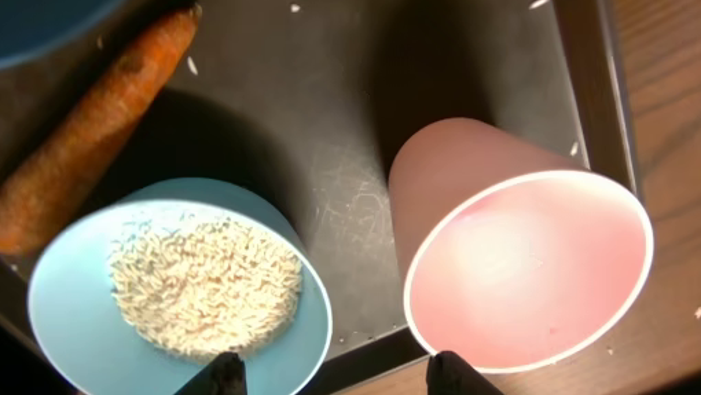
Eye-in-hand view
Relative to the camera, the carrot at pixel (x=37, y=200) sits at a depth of 172 millimeters.
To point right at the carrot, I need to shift 114 millimeters to the left and 2 millimeters up.
